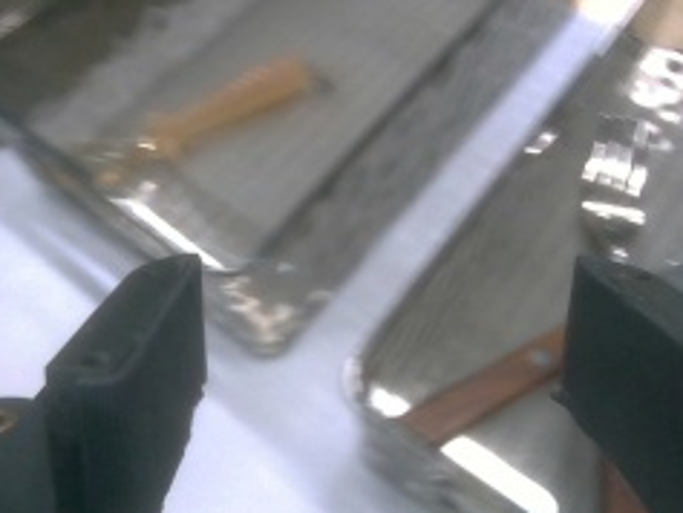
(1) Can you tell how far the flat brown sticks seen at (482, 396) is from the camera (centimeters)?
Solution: 23.1 centimeters
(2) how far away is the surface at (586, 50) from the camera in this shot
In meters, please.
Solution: 0.328 meters
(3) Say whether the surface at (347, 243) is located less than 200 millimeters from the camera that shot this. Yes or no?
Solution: no
